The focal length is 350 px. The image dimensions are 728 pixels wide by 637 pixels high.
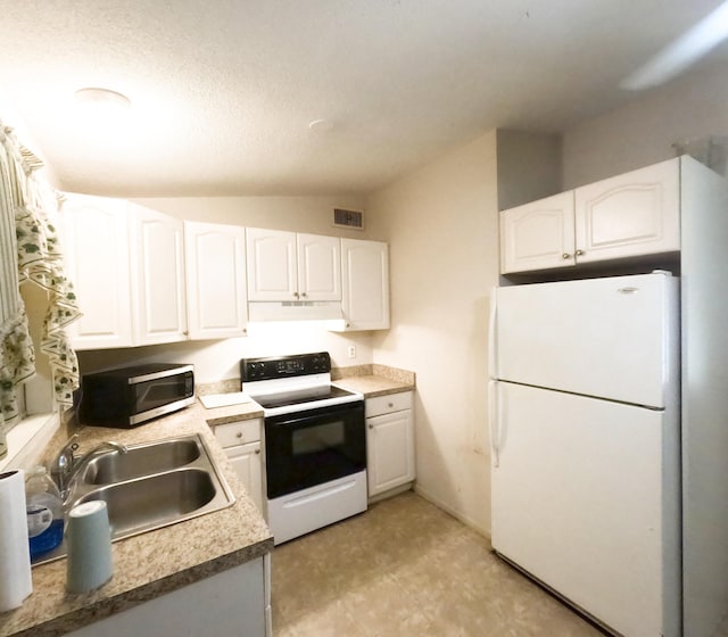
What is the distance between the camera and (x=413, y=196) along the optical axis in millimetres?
2676

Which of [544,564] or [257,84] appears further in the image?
[544,564]

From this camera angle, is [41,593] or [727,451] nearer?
[41,593]

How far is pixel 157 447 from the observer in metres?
1.68

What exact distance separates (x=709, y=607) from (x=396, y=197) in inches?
113

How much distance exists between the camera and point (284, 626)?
1.64 meters

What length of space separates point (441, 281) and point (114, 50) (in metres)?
2.00

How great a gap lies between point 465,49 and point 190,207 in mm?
2025

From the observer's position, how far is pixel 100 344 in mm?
1822

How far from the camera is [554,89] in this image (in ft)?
5.51

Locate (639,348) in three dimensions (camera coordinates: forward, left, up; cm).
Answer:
(137, -109, -12)

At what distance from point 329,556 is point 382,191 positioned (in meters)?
2.71

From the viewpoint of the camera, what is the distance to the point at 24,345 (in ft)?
2.97

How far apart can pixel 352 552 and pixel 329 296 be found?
1.70m

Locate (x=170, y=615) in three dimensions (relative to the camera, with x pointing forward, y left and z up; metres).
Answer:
(0.83, 0.46, -0.71)

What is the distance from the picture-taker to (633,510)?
1.41 meters

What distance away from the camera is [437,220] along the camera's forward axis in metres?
2.47

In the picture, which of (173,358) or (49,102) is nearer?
(49,102)

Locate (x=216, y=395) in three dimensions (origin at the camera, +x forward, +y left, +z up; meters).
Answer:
(2.53, 1.07, -0.56)

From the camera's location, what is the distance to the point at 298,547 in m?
2.19

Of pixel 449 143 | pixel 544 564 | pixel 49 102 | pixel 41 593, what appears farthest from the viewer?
pixel 449 143

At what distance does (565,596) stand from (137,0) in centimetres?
284

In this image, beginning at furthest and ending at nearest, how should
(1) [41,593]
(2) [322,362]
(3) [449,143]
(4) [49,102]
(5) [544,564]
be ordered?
(2) [322,362] → (3) [449,143] → (5) [544,564] → (4) [49,102] → (1) [41,593]
